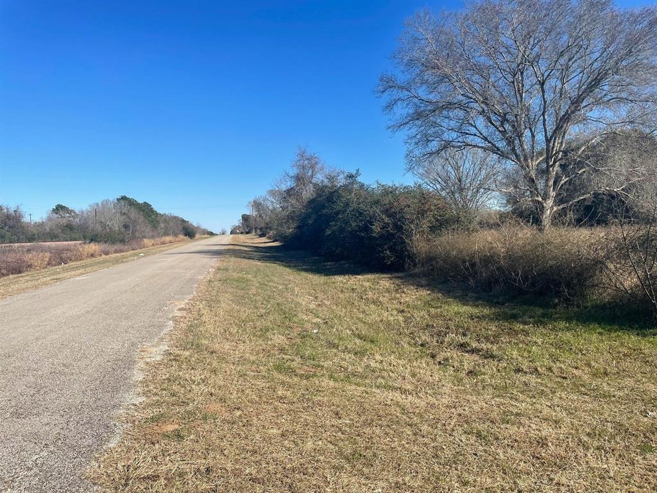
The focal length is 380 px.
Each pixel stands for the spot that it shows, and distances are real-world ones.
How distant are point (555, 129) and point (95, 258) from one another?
31709 millimetres

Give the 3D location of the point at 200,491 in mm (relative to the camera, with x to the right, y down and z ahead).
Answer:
(-850, 1625, 2535)

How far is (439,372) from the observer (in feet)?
16.7

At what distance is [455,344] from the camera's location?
250 inches

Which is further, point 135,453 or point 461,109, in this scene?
point 461,109

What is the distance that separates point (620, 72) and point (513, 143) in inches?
184

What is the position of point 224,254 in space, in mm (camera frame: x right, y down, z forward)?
(-7504, 577, 27484)

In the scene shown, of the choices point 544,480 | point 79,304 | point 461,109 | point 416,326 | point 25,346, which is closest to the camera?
point 544,480

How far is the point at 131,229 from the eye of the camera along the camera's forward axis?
188 ft

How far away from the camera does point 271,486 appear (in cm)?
259

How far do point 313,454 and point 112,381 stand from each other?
8.98ft

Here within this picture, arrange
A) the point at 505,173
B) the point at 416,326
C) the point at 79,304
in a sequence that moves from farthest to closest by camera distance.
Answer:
the point at 505,173 → the point at 79,304 → the point at 416,326

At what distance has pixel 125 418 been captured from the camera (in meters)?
3.46

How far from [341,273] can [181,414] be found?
13.4 m

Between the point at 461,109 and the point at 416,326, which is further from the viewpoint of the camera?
the point at 461,109

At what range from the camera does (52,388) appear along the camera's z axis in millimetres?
4160

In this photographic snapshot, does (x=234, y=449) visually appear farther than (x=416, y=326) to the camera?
No

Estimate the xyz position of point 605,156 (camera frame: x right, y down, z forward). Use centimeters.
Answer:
(1258, -406, 1731)

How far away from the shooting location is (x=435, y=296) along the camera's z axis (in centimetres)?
1026

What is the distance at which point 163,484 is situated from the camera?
2.58 meters

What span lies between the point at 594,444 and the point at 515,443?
0.64 metres

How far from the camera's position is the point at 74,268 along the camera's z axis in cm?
2098

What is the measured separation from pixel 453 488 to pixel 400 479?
1.15ft
